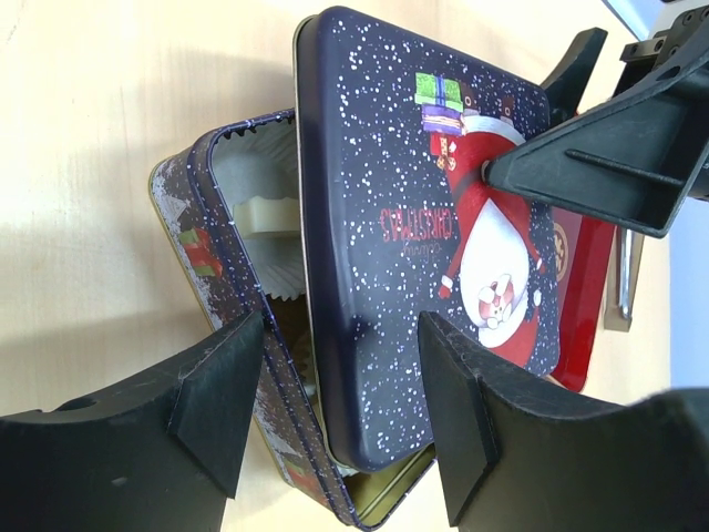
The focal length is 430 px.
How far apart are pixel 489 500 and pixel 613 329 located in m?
0.503

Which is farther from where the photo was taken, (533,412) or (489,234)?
(489,234)

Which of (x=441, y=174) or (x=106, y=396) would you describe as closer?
(x=106, y=396)

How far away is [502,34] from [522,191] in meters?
0.219

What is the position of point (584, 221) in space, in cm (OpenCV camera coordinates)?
(23.8, -5.4, 45.3)

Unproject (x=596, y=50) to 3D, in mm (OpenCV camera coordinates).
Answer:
(146, -135, 261)

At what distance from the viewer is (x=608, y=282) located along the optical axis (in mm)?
493

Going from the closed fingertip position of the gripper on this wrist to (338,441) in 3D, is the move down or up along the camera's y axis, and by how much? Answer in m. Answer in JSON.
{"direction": "down", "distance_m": 0.044}

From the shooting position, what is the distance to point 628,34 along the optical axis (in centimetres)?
55.5

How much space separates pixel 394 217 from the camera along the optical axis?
163mm

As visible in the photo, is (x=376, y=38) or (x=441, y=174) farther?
(x=441, y=174)

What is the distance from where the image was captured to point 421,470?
212mm

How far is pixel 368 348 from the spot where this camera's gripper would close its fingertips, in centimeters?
1.5

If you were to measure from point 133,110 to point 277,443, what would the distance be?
0.150 meters

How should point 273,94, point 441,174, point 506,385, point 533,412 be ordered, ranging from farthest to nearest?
point 273,94 > point 441,174 > point 506,385 > point 533,412

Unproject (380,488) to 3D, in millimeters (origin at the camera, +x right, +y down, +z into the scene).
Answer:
(11, 102, 203)

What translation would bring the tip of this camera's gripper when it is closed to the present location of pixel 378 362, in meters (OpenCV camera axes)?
(0.013, 0.017, 0.008)

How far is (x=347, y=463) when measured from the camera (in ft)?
0.513

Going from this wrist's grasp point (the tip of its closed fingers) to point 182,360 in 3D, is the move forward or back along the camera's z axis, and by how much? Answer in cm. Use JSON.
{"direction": "back", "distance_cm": 5.0}

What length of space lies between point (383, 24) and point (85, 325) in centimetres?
15.4

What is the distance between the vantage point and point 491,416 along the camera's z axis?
0.072 m

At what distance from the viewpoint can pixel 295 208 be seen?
0.174 metres

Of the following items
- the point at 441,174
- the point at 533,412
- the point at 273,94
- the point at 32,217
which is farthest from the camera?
the point at 273,94

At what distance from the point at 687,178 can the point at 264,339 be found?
188 millimetres

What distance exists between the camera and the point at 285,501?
21.2 cm

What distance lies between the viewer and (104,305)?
15.8 centimetres

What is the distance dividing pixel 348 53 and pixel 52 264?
12.5 centimetres
